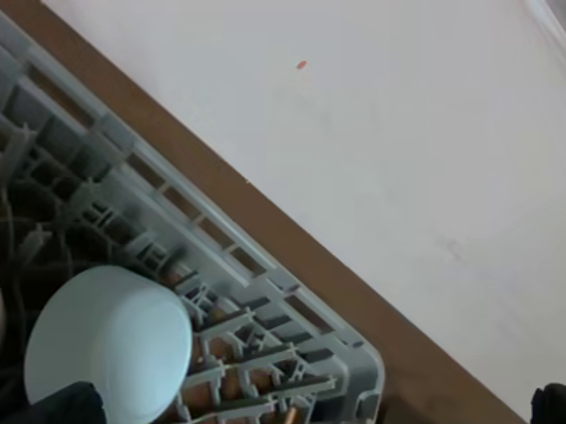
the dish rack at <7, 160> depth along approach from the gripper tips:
0.264 m
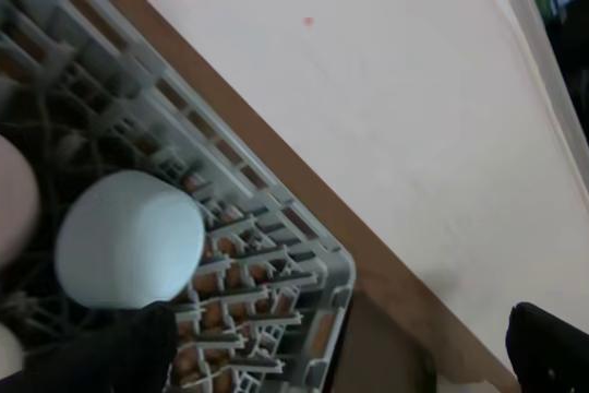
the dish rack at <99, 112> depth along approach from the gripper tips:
0.288 m
